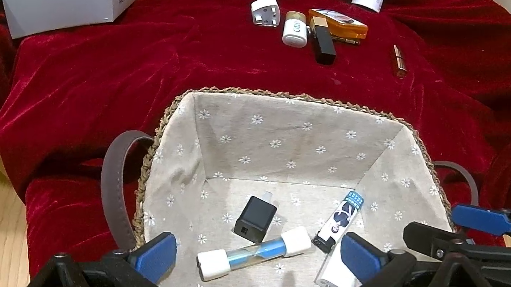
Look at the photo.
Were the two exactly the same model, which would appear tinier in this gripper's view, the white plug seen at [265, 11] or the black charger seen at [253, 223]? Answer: the white plug
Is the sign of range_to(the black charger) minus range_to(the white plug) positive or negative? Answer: negative
